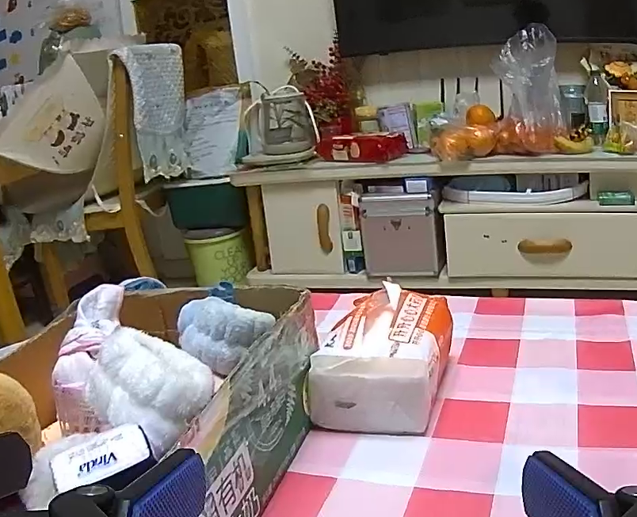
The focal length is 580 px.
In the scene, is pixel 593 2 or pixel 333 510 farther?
pixel 593 2

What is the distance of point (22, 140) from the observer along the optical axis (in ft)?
4.81

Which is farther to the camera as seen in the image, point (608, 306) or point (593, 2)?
point (593, 2)

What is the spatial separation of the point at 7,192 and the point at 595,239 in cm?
164.3

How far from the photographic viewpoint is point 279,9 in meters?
1.76

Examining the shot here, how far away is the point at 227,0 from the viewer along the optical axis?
179.6 centimetres

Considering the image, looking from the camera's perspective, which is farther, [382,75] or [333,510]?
[382,75]

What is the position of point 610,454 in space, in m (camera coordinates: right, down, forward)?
(0.197, 0.131, 0.355)

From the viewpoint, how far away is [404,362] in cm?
41.4

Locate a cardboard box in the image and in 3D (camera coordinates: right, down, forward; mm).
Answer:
[257,401], at (-37, 84, 351)

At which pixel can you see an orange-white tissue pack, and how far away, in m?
(379, 364), 0.418 m

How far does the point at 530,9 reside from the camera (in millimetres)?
1463

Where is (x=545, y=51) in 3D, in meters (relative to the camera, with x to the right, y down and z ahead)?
(0.548, -0.528, 1.351)

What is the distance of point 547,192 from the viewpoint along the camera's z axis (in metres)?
1.43

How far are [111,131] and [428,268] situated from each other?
3.138ft

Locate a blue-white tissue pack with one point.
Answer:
(99, 459)

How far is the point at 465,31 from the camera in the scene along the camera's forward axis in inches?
61.07

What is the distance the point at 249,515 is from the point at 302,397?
0.11 meters

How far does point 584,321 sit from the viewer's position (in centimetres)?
54.6

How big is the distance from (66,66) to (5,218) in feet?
1.81
